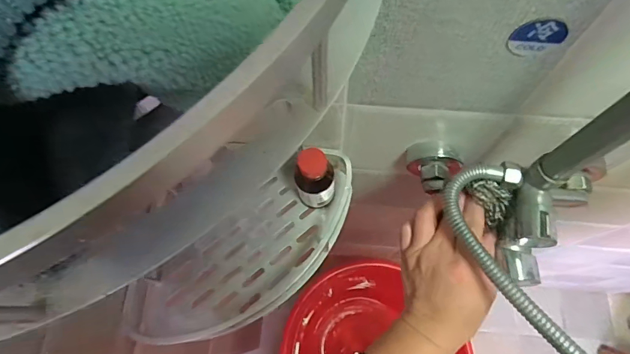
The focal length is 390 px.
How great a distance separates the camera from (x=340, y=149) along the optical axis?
1.418 ft

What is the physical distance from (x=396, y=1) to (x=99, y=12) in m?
0.187

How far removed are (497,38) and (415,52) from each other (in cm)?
5.4

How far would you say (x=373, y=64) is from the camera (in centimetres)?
29.6

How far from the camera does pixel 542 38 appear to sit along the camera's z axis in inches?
10.06

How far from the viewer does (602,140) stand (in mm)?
268

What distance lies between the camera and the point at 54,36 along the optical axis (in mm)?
94

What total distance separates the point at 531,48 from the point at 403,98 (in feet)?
0.345

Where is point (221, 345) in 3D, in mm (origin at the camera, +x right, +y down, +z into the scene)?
(-177, 319, 737)

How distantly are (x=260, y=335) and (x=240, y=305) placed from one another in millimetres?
818

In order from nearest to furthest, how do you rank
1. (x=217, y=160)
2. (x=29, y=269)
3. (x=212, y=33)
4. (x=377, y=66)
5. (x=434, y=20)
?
(x=29, y=269)
(x=212, y=33)
(x=217, y=160)
(x=434, y=20)
(x=377, y=66)

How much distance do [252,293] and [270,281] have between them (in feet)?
0.077

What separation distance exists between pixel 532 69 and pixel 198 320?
0.400m

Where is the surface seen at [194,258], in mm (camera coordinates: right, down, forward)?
(-146, 100, 475)

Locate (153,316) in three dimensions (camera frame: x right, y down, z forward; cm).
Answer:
(-17.9, 15.4, 43.1)

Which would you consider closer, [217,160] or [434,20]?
[217,160]

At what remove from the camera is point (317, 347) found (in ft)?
3.946

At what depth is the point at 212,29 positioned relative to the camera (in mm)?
116

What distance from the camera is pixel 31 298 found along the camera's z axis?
0.136 m

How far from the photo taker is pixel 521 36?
0.257 metres

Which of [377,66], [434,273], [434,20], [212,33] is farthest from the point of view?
[434,273]

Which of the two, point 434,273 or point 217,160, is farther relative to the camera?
point 434,273

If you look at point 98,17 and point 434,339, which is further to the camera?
point 434,339
